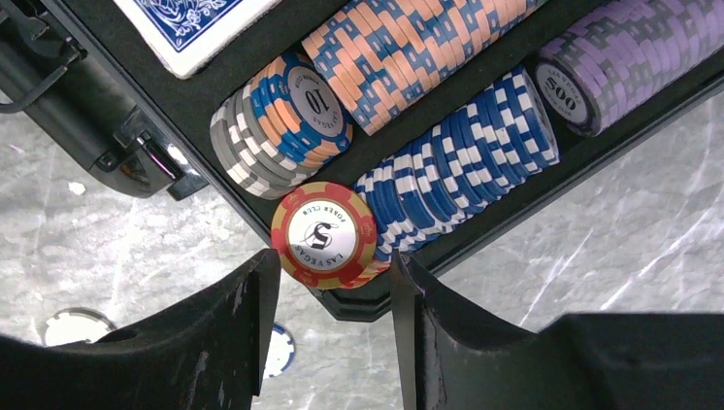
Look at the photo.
Need the closer of the red-and-yellow chip at pixel <325, 235> and the spot at <19, 114> to the camera. Answer in JSON. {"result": "red-and-yellow chip at pixel <325, 235>"}
Need the closer of the spot at <333, 173> and the spot at <340, 406> to the camera. Answer in JSON. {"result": "spot at <333, 173>"}
Need the closer of the spot at <147, 306> and the spot at <307, 38> to the camera. Answer in JSON. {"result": "spot at <307, 38>"}
Need the closer of the spot at <379, 125> and the spot at <605, 171> to the camera. Answer in JSON. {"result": "spot at <379, 125>"}
Estimate the distance that separates the spot at <340, 406> and the red-and-yellow chip at pixel <325, 235>. (in centimetres) Answer in JSON. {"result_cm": 16}
